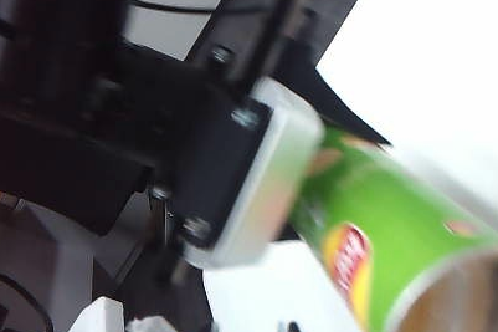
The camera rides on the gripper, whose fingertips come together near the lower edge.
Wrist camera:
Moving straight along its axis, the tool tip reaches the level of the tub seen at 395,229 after 10cm.
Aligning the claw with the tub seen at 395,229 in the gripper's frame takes 4cm right and 7cm down.
